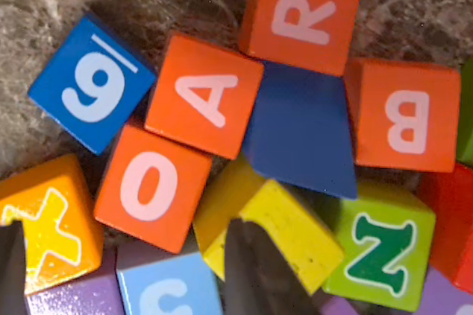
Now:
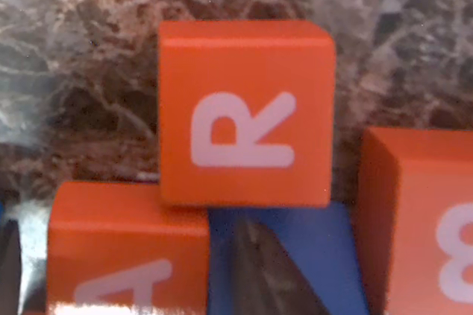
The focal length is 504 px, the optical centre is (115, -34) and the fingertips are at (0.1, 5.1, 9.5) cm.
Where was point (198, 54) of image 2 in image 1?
out of view
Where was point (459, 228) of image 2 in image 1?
[399, 104]
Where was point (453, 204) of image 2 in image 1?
[397, 89]
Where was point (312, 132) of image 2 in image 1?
[341, 29]
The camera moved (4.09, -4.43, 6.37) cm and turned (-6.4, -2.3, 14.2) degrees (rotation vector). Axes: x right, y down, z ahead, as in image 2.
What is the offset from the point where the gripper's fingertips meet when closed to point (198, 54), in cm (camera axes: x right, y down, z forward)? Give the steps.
In image 1: out of view, so can't triangulate
Estimated depth ≈ 8.6 cm
Right of the camera = (x - centre x) * depth / focal length = (198 - 115) * 8.6 / 504 = 1.4 cm
Down from the camera = (y - centre y) * depth / focal length = (54 - (-34)) * 8.6 / 504 = 1.5 cm
Offset = (right, down, depth) - fingertips = (1.4, 1.5, 8.6) - (0.1, 5.1, 9.5) = (1.3, -3.6, -0.9) cm
Between the fingers? no
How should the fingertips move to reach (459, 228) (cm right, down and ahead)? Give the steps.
In image 1: (399, 104)
Lens distortion: small
Corrected for the turn = (399, 104) rotated by (6.4, 2.3, -14.2) degrees = (440, -28)
Shift in y = -28 - 228 = -256 px
Pixels from centre = -28 - (-34) = 6 px
Depth = (focal length * move down - pixels from centre * move ahead) / shift = (504 * (-4.43) - 6 * 6.37) / (-256) = (-2232.72 - 38.22) / (-256) = -2270.94 / (-256) = 8.9 cm
Right of the camera ≈ 6.1 cm
Down from the camera ≈ 4.3 cm
Offset = (right, down, depth) - fingertips = (6.1, 4.3, 8.9) - (0.1, 5.1, 9.5) = (6.0, -0.8, -0.6) cm
Between the fingers? no
